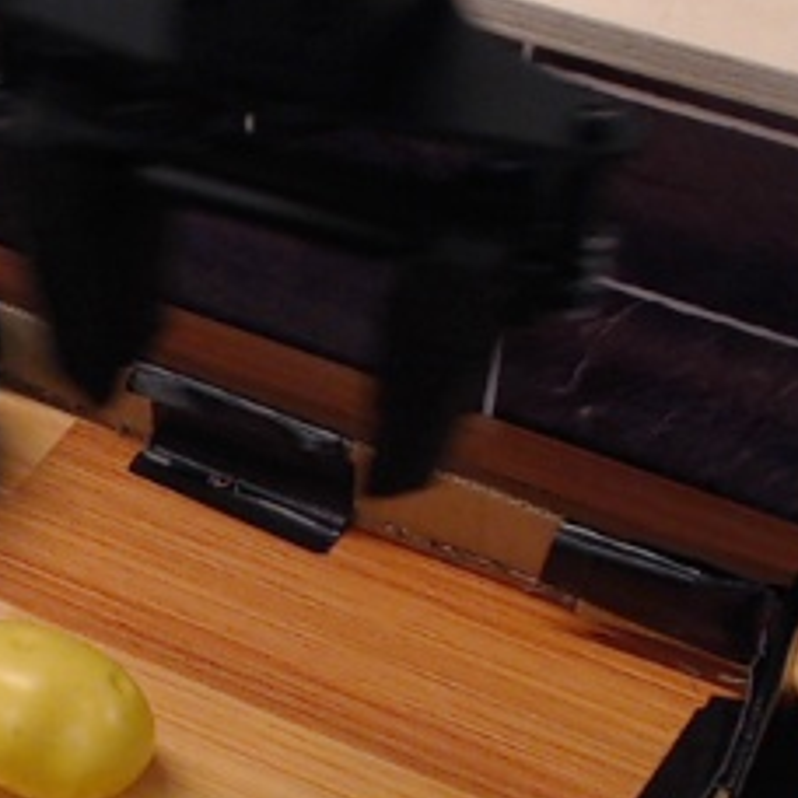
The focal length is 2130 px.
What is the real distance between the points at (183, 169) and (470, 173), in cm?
4.4
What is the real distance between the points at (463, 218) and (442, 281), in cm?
0.9
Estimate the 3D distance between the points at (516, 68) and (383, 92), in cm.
2.1
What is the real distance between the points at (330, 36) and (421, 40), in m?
0.03
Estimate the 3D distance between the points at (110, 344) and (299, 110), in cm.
6.8
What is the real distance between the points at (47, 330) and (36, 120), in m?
0.04
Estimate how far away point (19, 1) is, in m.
0.32
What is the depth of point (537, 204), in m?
0.31
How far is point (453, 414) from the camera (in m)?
0.32
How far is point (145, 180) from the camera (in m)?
0.33
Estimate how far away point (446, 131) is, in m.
0.29
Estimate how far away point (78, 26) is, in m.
0.31
